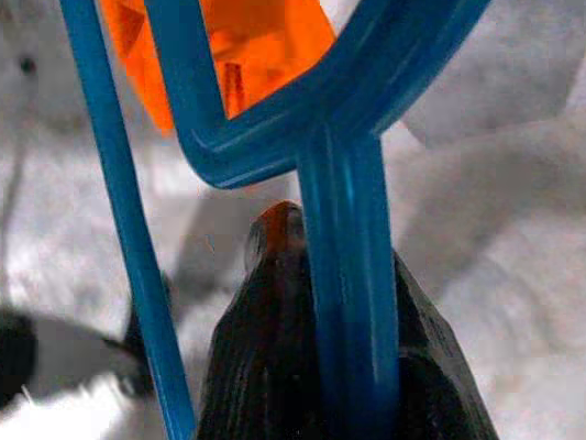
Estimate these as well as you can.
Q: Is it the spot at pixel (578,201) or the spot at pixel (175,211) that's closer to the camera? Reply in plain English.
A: Of the spot at pixel (578,201) and the spot at pixel (175,211), nearest the camera position is the spot at pixel (578,201).
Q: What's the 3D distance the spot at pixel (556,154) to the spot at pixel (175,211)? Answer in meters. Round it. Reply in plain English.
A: The actual distance between the spot at pixel (556,154) and the spot at pixel (175,211) is close to 0.57 m.
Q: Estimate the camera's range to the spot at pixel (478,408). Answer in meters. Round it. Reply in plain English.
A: The camera sees the spot at pixel (478,408) at a depth of 0.06 m.
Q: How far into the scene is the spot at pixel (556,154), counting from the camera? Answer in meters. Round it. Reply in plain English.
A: Measured from the camera, the spot at pixel (556,154) is 0.62 m away.
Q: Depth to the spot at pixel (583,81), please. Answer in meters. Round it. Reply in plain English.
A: The camera is separated from the spot at pixel (583,81) by 0.62 m.
